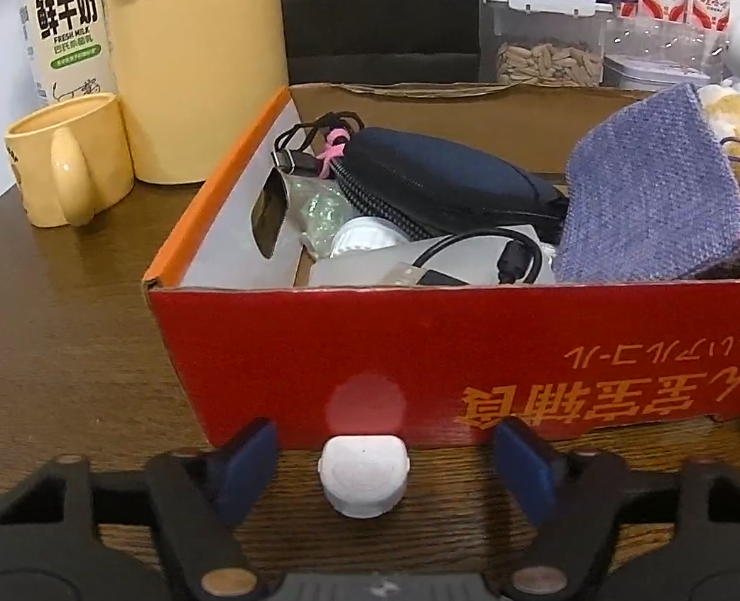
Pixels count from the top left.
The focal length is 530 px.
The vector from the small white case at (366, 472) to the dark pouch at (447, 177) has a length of 10.3 cm.
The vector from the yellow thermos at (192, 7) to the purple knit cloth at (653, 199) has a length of 30.7 cm.
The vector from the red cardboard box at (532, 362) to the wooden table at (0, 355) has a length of 25.5 cm.
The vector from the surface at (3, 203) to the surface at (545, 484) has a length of 49.8 cm.
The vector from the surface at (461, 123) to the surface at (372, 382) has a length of 23.2 cm.
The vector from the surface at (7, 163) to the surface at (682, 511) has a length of 84.4 cm.
